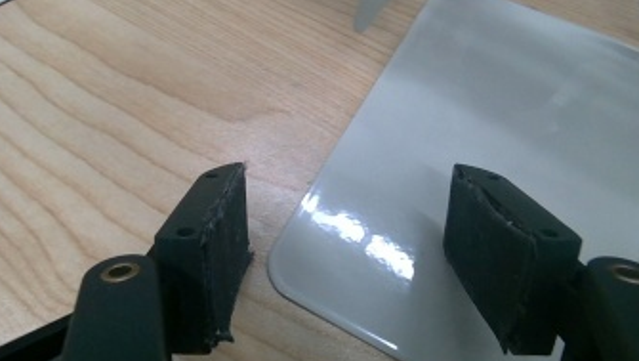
Q: Nearer to camera: the surface at (239, 251), or the surface at (235, 0)?
A: the surface at (239, 251)
Q: Please verify whether the lens is less than 9 centimetres from the surface at (544, 27).
A: no
Q: Depth of the surface at (332, 251) from the viewer? A rough figure will do.
A: roughly 11 centimetres
Q: does the surface at (380, 337) exceed 20 centimetres in distance from the camera
A: no
Q: Tell me how far into the scene the surface at (220, 354) sits, measured from the camera. A rough figure will do.
A: roughly 10 centimetres
Q: Tell me the distance from the camera to the surface at (111, 188). A rough figure will do.
A: roughly 12 centimetres
